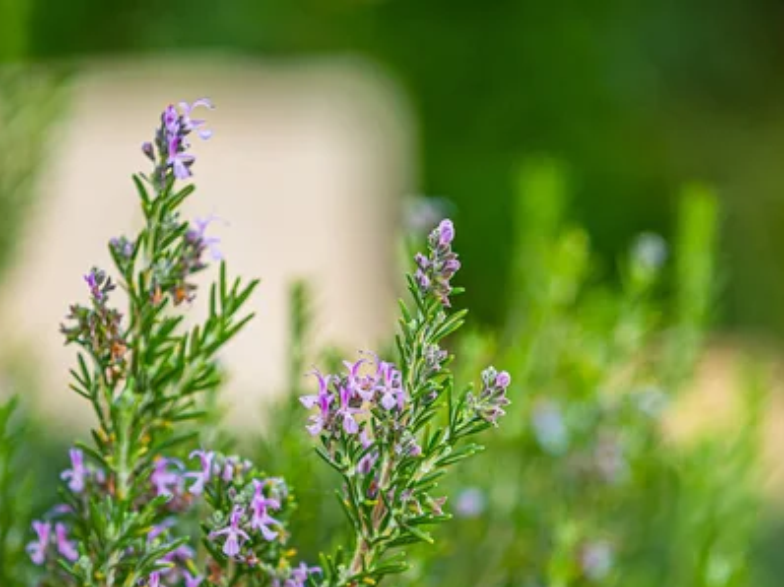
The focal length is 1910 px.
I'm wondering whether the purple flower seen at column 438, row 264 is less wide than 2.7 cm. (Y/N) Answer: Y
Please tell me how long the purple flower seen at column 438, row 264 is. Answer: Approximately 2.2 cm
What depth would a depth sensor at the camera report for the purple flower seen at column 438, row 264? Answer: Approximately 54.1 cm
